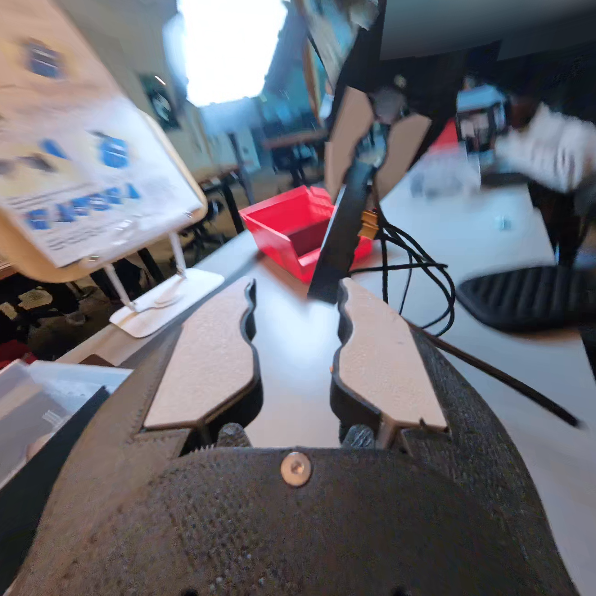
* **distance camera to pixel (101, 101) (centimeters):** 45.3
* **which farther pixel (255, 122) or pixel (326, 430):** pixel (255, 122)
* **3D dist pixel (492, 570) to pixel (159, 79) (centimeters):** 596.3
